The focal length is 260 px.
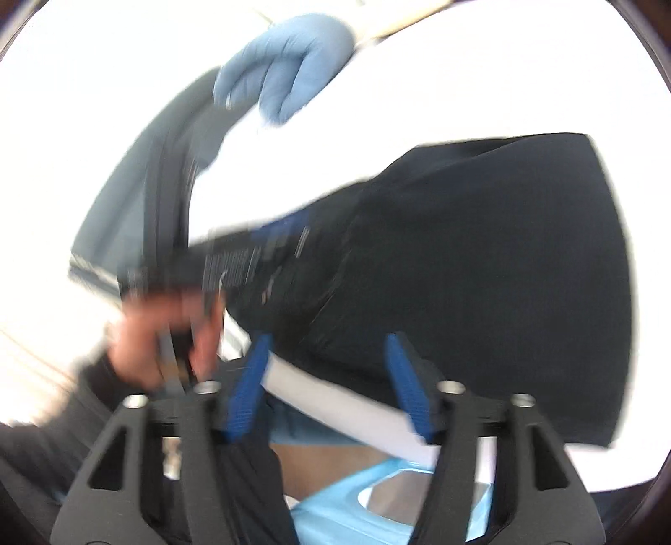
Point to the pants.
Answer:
(482, 259)

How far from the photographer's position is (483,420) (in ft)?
0.199

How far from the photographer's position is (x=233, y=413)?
72 millimetres

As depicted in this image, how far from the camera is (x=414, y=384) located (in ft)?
0.287

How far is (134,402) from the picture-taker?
64 mm

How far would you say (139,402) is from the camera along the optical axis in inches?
2.54

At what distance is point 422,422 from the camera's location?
0.072m

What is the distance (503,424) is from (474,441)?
17 mm

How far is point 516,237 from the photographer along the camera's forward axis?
160 mm

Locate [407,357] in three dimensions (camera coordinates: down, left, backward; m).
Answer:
(0.036, -0.034, -0.103)

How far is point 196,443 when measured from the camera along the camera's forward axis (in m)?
0.053

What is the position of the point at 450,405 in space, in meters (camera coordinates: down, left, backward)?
(0.043, -0.041, -0.070)
